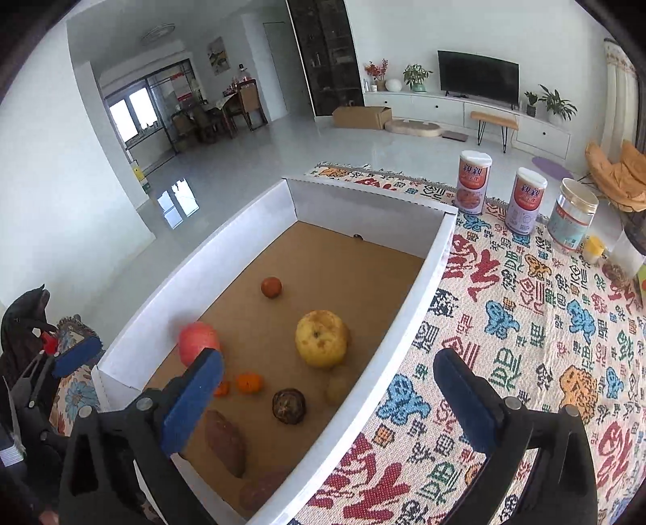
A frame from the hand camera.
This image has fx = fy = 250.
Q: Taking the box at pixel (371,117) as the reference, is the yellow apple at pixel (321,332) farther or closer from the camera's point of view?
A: closer
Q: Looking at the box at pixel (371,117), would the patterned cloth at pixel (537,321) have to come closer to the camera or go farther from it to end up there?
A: farther
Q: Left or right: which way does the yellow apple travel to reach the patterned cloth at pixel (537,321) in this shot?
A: right
